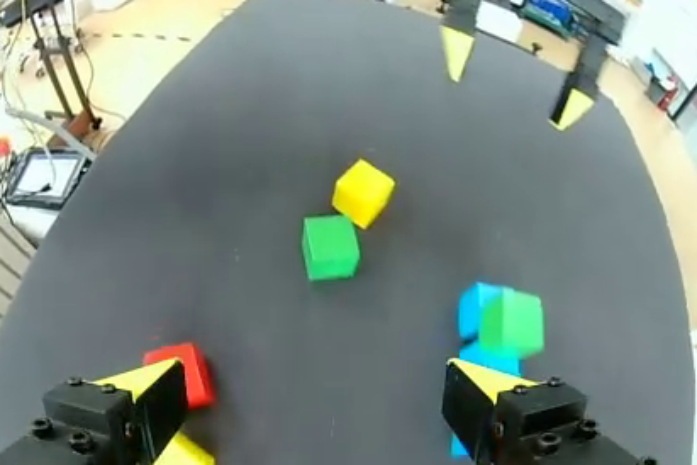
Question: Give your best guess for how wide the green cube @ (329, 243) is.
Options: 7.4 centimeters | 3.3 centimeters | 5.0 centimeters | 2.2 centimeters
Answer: 3.3 centimeters

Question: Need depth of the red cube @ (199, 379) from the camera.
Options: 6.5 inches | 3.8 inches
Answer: 6.5 inches

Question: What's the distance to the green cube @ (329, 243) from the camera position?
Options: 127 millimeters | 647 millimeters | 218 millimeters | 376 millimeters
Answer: 218 millimeters

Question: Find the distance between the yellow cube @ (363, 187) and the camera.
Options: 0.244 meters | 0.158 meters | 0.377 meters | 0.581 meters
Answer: 0.244 meters

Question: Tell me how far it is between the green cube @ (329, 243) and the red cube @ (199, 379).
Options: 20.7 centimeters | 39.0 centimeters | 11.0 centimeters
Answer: 11.0 centimeters

